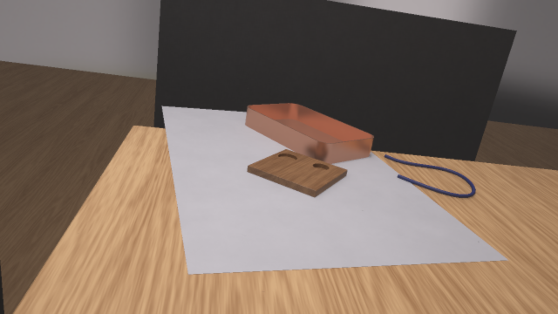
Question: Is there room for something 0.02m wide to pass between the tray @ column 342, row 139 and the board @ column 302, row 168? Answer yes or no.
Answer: No

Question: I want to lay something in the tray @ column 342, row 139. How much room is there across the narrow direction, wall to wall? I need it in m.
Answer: 0.13m

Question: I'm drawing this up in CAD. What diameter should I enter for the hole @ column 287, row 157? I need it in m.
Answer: 0.03m

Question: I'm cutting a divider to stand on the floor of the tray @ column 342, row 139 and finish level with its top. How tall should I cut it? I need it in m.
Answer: 0.03m

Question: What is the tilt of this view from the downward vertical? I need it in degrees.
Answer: 70°

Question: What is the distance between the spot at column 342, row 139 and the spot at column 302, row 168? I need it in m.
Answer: 0.22m

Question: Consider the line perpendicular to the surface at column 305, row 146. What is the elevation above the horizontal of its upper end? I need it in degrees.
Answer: 0°

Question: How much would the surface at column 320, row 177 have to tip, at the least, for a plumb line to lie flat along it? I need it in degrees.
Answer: 90°

